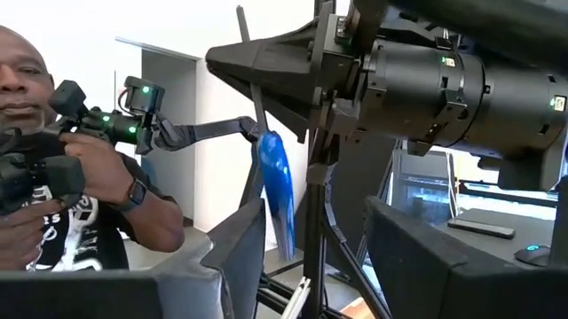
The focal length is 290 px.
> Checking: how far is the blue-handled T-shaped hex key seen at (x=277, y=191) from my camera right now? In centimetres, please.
9.8 centimetres
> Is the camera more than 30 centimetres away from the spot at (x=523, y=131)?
no
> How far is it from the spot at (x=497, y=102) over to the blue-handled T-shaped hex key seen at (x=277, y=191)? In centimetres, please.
14.1 centimetres
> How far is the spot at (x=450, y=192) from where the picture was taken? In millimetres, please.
2119 millimetres
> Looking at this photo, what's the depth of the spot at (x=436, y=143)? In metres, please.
0.175 metres
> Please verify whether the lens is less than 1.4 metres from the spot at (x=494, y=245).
yes
